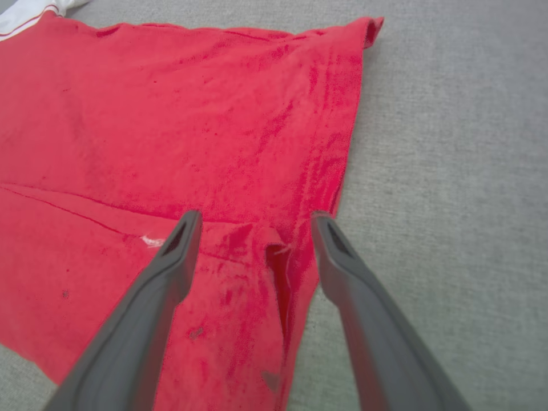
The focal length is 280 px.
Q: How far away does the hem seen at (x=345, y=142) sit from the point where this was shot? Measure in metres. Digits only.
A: 0.142
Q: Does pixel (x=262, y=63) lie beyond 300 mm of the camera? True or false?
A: false
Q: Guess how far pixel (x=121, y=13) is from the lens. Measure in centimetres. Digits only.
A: 24.2
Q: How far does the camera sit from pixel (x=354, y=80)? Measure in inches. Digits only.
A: 5.9
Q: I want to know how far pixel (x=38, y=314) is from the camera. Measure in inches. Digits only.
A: 5.4
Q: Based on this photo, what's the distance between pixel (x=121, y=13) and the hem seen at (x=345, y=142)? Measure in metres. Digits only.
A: 0.248
